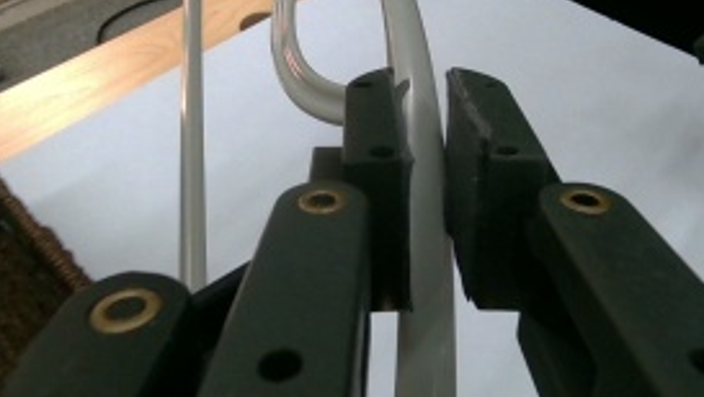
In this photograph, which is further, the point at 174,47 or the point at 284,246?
the point at 174,47

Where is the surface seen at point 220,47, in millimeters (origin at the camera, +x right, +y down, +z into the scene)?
(-117, -136, 501)

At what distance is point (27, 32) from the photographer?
1.593 metres

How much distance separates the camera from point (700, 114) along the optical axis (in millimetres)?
472

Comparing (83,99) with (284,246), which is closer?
(284,246)

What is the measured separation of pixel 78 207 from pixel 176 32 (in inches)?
9.02

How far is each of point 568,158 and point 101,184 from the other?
349 millimetres

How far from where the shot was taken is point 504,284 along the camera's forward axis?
0.092 metres

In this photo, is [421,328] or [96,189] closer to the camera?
[421,328]

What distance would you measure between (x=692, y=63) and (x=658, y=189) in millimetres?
193

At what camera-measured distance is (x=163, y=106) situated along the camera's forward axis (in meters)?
0.453

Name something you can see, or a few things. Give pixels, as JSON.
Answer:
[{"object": "utensil", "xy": [411, 16]}]

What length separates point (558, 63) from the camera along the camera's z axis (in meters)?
0.510

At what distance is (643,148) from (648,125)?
0.106 ft

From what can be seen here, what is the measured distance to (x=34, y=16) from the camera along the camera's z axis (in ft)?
5.359

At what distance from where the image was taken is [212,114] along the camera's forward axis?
44.8 centimetres

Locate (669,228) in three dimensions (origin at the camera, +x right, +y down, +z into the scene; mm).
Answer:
(231, 22, 392)

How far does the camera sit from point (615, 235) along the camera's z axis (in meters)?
0.071
